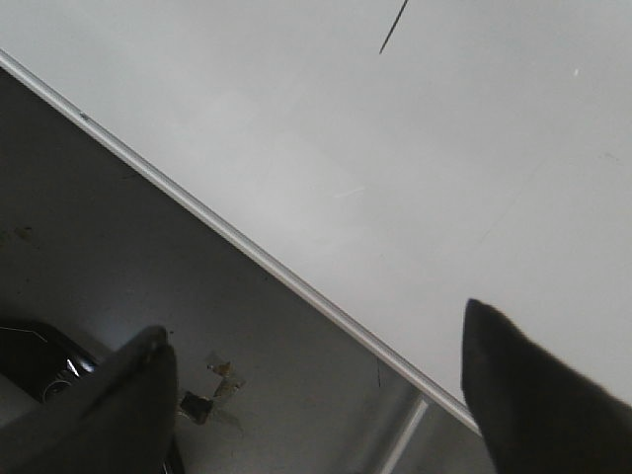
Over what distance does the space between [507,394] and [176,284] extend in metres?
1.080

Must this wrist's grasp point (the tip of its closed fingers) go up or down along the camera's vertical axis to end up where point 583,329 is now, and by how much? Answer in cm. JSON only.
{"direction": "down", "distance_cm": 4.5}

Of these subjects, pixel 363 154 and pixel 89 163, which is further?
pixel 89 163

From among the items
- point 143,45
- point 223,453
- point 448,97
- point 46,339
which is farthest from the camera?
point 223,453

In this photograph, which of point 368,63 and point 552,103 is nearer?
point 552,103

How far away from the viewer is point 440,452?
3.593 ft

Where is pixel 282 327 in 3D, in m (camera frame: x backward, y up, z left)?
(-1.125, -0.235, 0.070)

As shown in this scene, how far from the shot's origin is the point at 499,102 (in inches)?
12.47

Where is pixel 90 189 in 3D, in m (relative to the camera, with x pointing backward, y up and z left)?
(-1.140, 0.085, 0.518)

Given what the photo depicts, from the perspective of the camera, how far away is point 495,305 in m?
0.387

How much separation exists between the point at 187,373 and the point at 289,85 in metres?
0.851

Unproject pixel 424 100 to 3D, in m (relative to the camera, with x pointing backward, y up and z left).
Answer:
(-0.335, 0.086, -0.076)

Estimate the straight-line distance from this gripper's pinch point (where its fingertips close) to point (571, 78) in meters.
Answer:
0.263

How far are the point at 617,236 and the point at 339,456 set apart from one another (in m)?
0.906

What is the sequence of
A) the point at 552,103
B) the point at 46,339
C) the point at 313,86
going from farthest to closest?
1. the point at 46,339
2. the point at 313,86
3. the point at 552,103

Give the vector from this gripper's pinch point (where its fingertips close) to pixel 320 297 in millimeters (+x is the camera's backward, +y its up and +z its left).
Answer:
(-340, -36, -4)

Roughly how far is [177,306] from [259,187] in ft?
2.462

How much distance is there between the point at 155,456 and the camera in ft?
0.331

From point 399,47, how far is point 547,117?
10.5 centimetres

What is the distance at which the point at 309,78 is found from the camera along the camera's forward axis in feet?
1.186

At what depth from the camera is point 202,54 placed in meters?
0.388

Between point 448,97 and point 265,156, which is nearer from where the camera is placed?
point 448,97

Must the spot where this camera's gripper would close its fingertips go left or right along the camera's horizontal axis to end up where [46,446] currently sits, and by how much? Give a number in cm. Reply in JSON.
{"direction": "left", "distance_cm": 4.0}

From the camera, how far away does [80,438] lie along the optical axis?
0.072m

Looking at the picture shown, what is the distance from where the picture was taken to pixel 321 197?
1.331ft

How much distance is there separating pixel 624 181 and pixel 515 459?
0.278 meters

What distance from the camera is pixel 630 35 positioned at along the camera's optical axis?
27.3 cm
